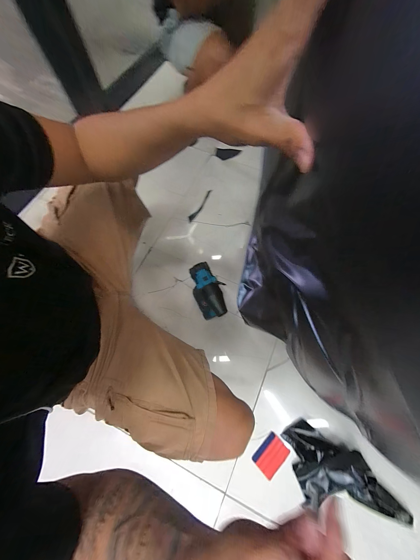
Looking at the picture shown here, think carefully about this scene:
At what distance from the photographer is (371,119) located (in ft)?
0.805

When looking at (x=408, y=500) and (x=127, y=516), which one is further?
(x=408, y=500)

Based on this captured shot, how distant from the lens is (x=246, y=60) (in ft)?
0.437

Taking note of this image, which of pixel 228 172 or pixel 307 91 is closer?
pixel 307 91

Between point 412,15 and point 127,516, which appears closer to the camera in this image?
point 412,15

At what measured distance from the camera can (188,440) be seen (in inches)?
13.35

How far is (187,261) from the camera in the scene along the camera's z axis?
811mm

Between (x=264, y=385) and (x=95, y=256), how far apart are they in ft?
2.175

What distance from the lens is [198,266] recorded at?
0.522 metres

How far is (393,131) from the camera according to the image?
25.9 centimetres

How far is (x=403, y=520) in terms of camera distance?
530mm

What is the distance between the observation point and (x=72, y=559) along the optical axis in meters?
0.214

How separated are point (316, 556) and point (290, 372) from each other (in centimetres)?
59.8

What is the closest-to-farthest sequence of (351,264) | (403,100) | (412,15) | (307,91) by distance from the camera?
(412,15) < (307,91) < (403,100) < (351,264)

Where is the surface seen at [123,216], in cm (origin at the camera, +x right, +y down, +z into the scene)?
(-19.5, -14.4, 44.1)

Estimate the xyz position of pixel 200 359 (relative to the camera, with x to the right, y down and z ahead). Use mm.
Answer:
(-21, 181, 440)

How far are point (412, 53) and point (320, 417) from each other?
0.763m

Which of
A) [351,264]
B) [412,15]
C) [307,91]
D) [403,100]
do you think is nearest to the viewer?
[412,15]

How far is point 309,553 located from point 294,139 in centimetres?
28.3

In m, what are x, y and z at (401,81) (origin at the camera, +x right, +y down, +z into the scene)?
(0.200, -0.207, 0.203)

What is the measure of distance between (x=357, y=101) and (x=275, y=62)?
171 mm

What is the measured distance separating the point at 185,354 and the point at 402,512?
2.500 ft

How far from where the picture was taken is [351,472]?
0.547 m
